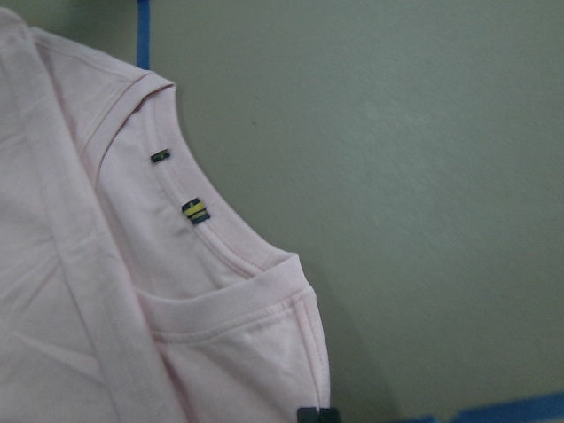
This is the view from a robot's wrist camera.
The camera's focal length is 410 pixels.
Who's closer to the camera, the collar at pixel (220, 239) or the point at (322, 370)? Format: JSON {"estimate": "point at (322, 370)"}
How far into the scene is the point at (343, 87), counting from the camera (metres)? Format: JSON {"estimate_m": 0.263}
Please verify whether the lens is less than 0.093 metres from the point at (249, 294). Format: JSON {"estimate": false}
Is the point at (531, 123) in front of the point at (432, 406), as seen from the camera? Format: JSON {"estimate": false}
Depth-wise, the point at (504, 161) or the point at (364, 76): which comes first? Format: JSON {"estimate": "point at (504, 161)"}
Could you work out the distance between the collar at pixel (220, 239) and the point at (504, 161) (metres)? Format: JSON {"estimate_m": 0.161}
